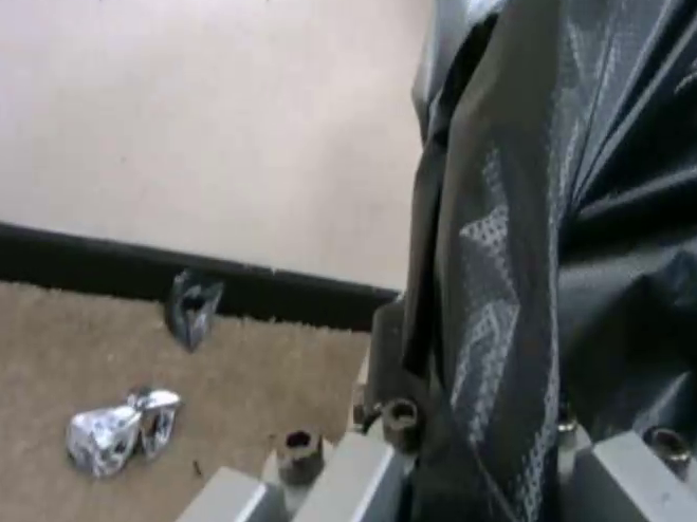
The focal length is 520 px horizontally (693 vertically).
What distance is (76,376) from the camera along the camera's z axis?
50.3 cm

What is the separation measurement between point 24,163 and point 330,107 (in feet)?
0.855

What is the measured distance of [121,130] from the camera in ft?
1.498

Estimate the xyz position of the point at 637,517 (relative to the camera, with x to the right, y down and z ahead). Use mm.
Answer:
(44, 29, 73)

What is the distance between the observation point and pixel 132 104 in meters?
0.443

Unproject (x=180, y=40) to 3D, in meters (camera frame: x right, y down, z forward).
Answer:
(-0.126, -0.125, 0.414)

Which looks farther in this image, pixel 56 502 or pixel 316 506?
pixel 56 502

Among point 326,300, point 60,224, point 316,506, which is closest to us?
point 316,506

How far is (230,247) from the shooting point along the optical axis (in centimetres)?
54.7

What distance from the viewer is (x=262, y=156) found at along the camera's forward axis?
0.482 m

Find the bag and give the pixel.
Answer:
[489, 359]

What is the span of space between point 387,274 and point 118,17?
1.036 feet

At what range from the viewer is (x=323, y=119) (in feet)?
1.521

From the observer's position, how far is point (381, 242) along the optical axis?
55.5cm

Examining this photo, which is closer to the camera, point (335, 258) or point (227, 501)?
point (227, 501)

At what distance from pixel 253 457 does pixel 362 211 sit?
210 mm

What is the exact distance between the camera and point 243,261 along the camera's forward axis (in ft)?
1.844

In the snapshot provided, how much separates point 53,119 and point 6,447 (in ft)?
0.681
